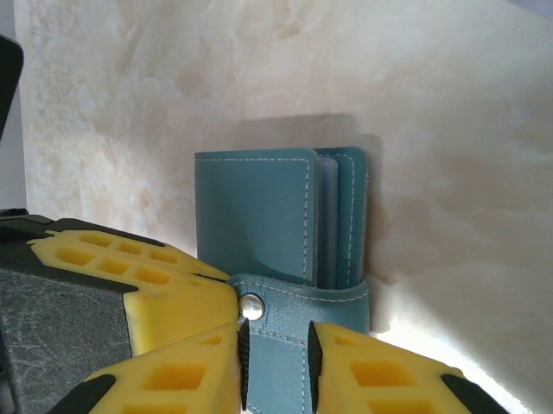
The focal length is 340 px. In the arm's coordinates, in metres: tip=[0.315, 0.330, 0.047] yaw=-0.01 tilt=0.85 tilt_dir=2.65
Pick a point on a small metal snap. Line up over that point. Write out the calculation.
Small metal snap: pixel (251, 304)
Where the gripper would land: (319, 319)
Gap right in the picture ≈ -0.025 m
Gap up in the picture ≈ 0.001 m
Picture right, in the arm's axes = (cos(yaw), sin(yaw)) = (cos(-0.01), sin(-0.01)) = (1.000, -0.010)
Picture up, in the arm's axes = (-sin(yaw), cos(yaw)) = (0.010, 1.000)
Move = gap right × picture right + gap up × picture up = -0.025 × (1.000, -0.010) + 0.001 × (0.010, 1.000) = (-0.025, 0.001) m
New position = tip + move = (0.315, 0.330) + (-0.025, 0.001) = (0.290, 0.331) m
Distance to move = √((-0.025)² + 0.001²) = 0.025 m
Lined up already (within 0.02 m)? 0.025 ≥ 0.02, so no
